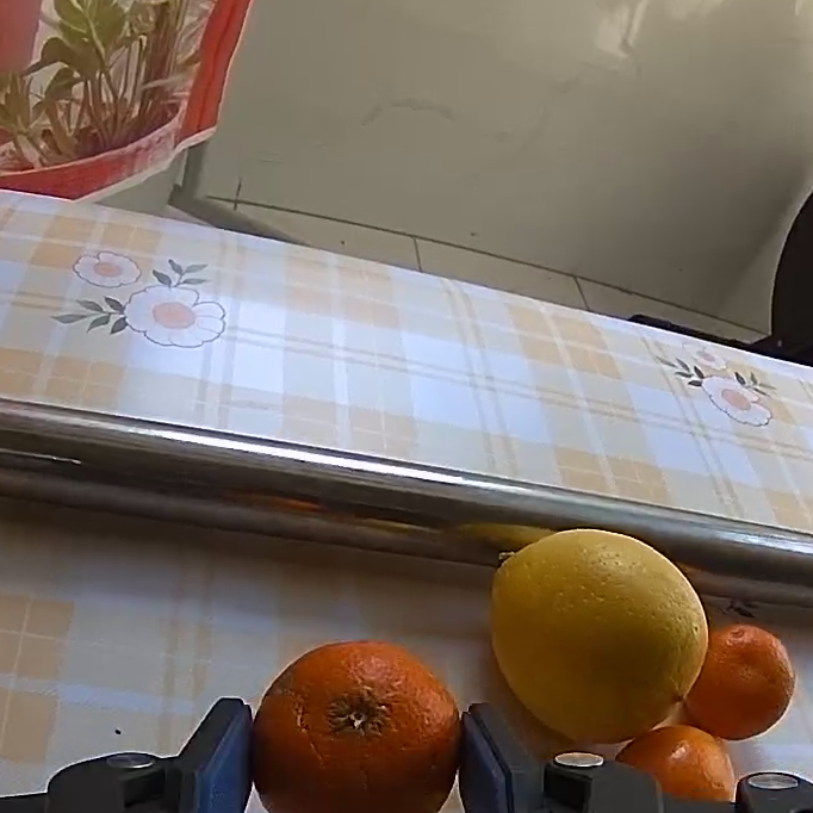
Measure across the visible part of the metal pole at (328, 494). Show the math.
Physical size ~ 2.6 cm
Endpoints: (322, 541), (335, 451)
Apparent size = sqrt((335 - 322)**2 + (541 - 451)**2) = 91 px
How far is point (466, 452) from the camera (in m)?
0.322
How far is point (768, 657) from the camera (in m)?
0.247
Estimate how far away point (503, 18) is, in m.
1.147
